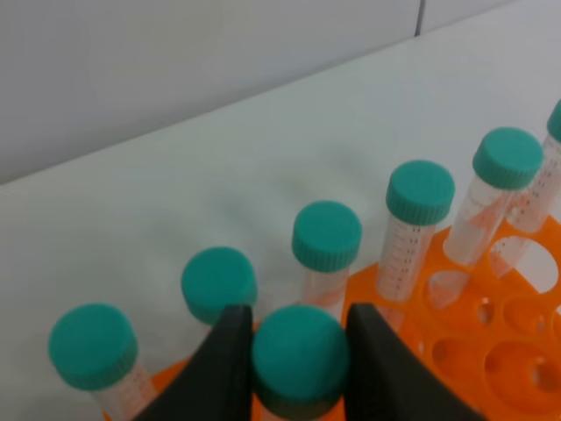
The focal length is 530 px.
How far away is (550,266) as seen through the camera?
11.61 inches

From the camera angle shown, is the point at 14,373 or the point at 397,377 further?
the point at 14,373

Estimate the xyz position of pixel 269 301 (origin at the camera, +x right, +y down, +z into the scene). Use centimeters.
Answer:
(-0.5, 5.0, 28.5)

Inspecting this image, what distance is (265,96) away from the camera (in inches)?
15.23

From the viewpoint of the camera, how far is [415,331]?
21.6cm

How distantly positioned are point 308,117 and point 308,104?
0.044 ft

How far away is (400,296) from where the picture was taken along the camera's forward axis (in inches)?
8.30

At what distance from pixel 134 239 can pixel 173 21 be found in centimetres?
12.9

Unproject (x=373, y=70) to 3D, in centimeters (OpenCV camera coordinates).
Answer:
(7.1, -10.3, 40.3)

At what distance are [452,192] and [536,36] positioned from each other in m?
0.329

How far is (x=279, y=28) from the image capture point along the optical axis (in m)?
0.355

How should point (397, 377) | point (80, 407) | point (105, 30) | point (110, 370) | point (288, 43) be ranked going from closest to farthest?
point (397, 377)
point (110, 370)
point (80, 407)
point (105, 30)
point (288, 43)

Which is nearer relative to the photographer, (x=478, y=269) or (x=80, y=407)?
(x=478, y=269)

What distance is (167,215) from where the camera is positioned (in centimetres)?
32.3

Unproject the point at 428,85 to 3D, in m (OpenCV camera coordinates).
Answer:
(0.108, -0.089, 0.391)

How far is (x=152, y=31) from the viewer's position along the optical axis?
312mm

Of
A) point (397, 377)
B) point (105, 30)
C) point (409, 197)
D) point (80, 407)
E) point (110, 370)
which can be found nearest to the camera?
point (397, 377)

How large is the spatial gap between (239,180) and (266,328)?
0.774ft

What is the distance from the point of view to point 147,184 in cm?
33.8

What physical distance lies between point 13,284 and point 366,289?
199 mm

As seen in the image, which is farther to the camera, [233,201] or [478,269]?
[233,201]

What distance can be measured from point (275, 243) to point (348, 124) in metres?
0.111

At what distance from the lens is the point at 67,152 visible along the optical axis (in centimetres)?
34.6
